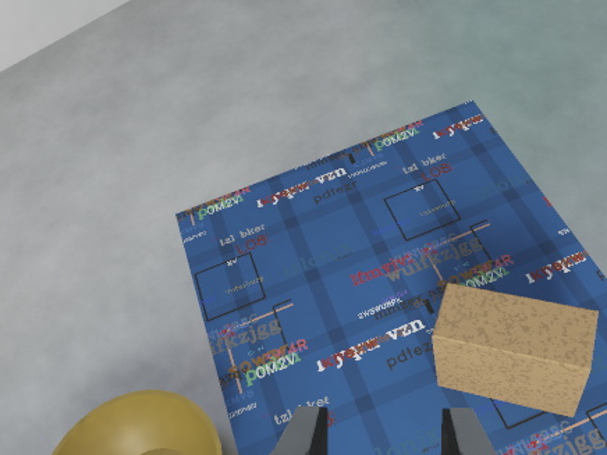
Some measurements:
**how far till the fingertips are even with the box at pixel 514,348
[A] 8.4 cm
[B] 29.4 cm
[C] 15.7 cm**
C

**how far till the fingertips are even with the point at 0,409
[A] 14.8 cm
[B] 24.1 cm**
B

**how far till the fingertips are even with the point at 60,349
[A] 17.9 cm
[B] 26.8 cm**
B

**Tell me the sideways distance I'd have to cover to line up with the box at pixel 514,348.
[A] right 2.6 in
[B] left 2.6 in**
A

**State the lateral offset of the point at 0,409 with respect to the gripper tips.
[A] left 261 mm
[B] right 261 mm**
A

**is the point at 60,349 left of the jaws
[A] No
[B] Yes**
B

